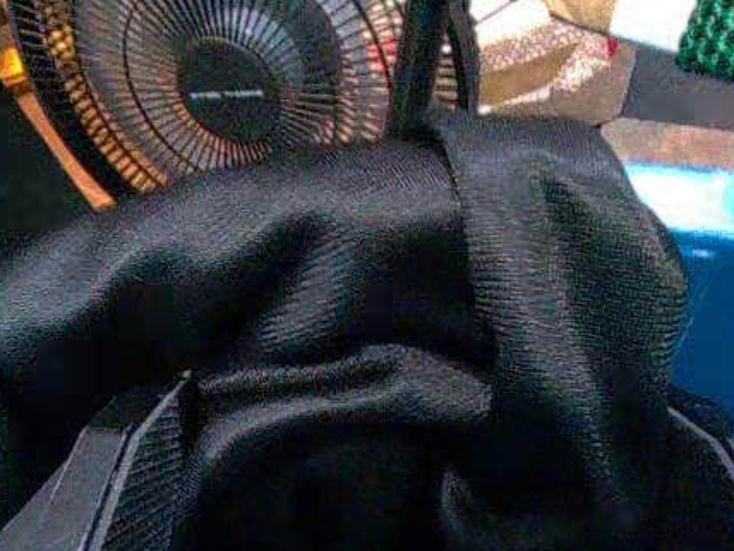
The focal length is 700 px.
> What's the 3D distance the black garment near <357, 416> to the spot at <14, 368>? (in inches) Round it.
about 2 in
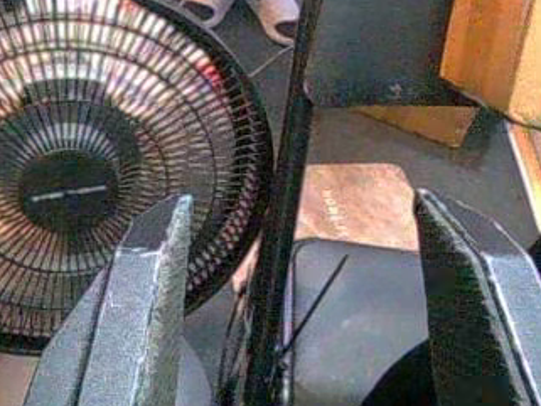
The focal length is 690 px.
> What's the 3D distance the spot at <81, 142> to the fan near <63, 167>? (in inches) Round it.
about 1 in
